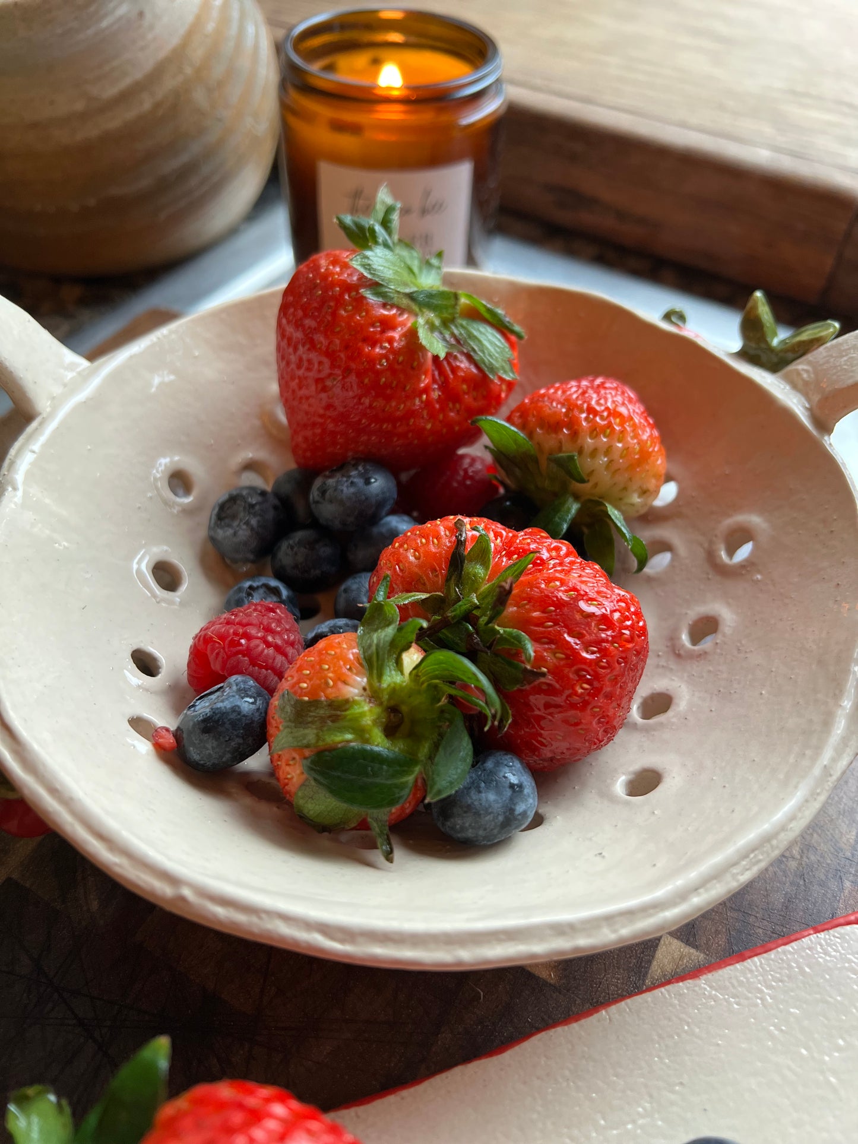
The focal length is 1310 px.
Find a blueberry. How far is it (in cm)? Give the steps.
Location: (488, 801)
Edge pixels: (445, 833), (528, 770)
Size in pixels = √((528 - 445)² + (833 - 770)²) = 104 px
True size ≈ 1.8 cm
Depth = focal length × true size / size in pixels = 1310 × 1.8 / 104 = 22.7 cm
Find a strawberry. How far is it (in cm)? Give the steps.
Location: (387, 352)
Edge pixels: (339, 219), (430, 460)
Size in pixels = √((430 - 339)² + (460 - 219)²) = 258 px
True size ≈ 5.2 cm
Depth = focal length × true size / size in pixels = 1310 × 5.2 / 258 = 26.4 cm
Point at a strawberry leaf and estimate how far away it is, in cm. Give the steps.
Location: (364, 775)
Edge pixels: (304, 767), (413, 780)
Size in pixels = √((413 - 304)² + (780 - 767)²) = 110 px
True size ≈ 1.7 cm
Depth = focal length × true size / size in pixels = 1310 × 1.7 / 110 = 20.2 cm
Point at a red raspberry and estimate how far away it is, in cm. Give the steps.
Location: (245, 646)
Edge pixels: (187, 666), (297, 628)
Size in pixels = √((297 - 187)² + (666 - 628)²) = 116 px
True size ≈ 2.2 cm
Depth = focal length × true size / size in pixels = 1310 × 2.2 / 116 = 24.8 cm
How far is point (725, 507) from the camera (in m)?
0.279
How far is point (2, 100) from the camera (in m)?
0.319
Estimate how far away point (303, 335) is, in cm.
26.5
